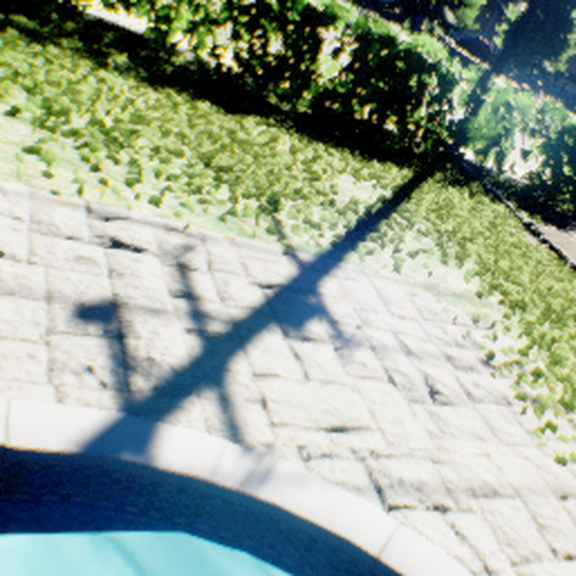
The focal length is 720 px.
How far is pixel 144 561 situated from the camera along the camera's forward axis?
13.4 feet

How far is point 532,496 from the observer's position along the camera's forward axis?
4.72 meters

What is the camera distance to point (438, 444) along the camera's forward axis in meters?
4.82

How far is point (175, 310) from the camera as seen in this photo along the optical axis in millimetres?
5019

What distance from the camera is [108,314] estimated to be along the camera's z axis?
470 centimetres

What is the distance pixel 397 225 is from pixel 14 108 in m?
4.07

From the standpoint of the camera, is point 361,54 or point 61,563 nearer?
point 61,563

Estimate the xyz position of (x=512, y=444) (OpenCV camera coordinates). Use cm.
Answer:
(165, 114, 518)

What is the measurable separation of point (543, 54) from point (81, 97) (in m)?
51.8

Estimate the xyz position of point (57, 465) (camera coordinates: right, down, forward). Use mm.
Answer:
(-985, 769, 3728)

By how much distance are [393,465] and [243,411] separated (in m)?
0.95

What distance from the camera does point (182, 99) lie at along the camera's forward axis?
9121 mm

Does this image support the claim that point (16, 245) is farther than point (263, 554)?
Yes

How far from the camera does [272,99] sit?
10987 mm

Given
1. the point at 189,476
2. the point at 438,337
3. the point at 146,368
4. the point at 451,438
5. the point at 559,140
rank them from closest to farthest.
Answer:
the point at 189,476
the point at 146,368
the point at 451,438
the point at 438,337
the point at 559,140

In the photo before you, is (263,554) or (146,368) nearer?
(263,554)

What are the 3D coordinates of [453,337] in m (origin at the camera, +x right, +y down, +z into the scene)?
(1.51, 0.43, 6.38)

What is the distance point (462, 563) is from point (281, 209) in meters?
4.17

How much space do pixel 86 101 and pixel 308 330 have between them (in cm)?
372

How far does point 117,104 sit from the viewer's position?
7.94 metres

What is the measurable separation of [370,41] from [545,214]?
4.84 meters

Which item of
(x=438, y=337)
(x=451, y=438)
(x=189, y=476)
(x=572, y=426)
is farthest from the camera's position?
(x=438, y=337)

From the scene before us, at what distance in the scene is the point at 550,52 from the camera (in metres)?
51.2
